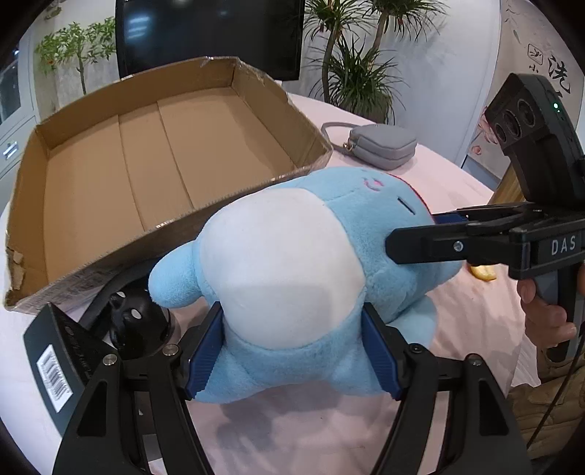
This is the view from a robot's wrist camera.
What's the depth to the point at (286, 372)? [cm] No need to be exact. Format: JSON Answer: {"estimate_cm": 9}
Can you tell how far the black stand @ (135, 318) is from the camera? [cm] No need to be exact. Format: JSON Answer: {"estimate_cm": 13}
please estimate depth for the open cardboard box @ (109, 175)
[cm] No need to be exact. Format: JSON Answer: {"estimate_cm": 23}
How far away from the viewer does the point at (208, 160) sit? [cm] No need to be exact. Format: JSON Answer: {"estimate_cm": 29}
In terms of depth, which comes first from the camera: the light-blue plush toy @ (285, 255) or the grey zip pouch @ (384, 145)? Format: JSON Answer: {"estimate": "light-blue plush toy"}
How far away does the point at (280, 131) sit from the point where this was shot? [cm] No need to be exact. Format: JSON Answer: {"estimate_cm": 33}
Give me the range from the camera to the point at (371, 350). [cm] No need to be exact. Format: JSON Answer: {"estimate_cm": 9}
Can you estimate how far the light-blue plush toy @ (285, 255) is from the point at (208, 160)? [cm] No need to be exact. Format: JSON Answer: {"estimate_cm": 26}
